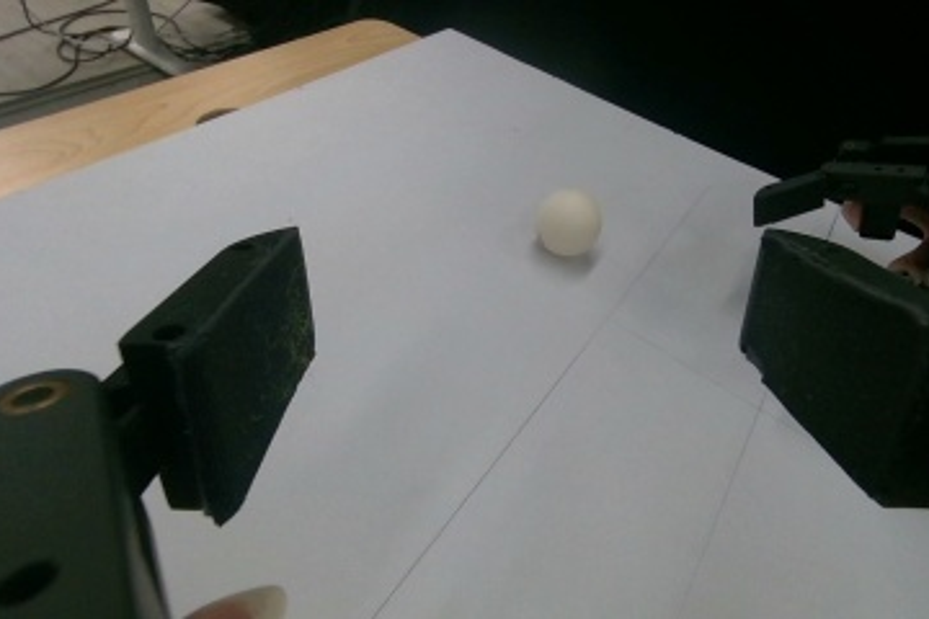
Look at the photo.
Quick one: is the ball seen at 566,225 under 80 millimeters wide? Yes.
